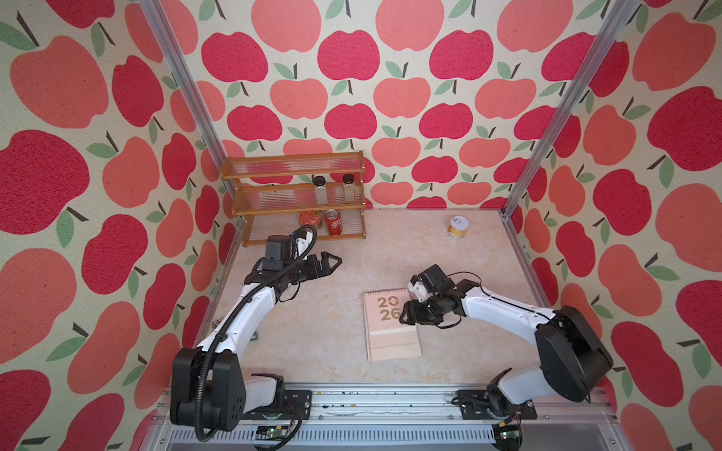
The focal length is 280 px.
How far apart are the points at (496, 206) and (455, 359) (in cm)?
74.3
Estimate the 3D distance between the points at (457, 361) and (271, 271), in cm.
61.0
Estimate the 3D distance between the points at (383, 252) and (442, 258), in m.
0.229
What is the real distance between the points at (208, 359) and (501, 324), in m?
0.530
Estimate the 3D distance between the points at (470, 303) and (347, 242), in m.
0.603
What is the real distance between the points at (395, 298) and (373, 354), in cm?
18.5
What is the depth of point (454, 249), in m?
1.109
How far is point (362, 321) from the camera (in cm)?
89.6
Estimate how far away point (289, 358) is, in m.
0.834
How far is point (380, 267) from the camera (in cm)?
104.4
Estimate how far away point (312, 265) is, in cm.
74.1
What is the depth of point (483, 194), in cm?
120.8
